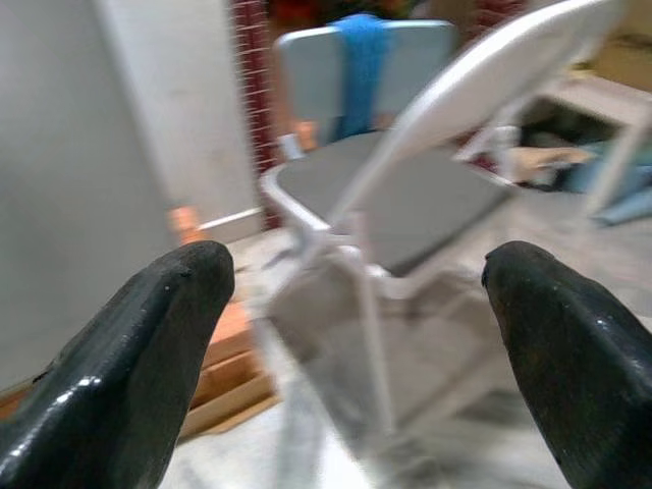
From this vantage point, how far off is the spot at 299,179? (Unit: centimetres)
Around 78.8 cm.
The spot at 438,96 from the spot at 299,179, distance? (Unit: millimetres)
About 436 mm apart.
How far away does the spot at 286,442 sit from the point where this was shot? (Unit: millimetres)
802 mm from the camera.
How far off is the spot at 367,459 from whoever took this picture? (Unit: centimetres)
About 77.9 cm.
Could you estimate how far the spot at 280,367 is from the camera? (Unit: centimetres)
About 91.0 cm.
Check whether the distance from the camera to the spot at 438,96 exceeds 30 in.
Nope.
